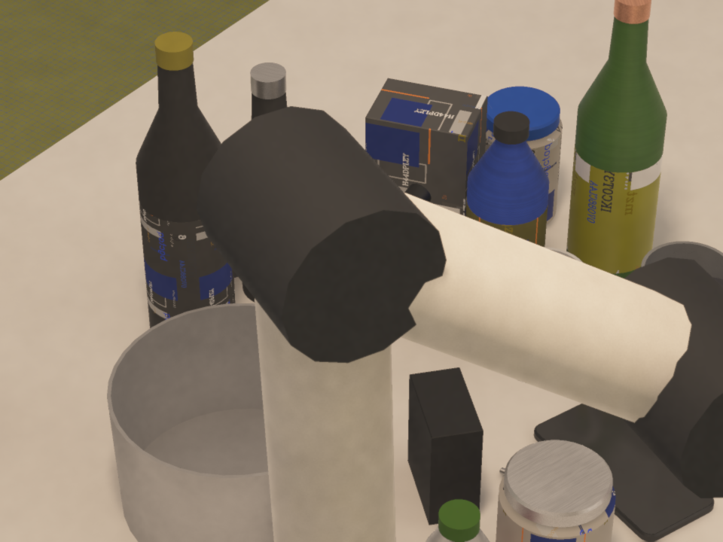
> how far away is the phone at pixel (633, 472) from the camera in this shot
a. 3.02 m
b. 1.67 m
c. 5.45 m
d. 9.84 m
b
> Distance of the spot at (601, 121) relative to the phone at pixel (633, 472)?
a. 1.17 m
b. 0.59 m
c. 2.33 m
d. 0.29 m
d
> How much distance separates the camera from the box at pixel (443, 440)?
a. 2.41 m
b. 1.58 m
b
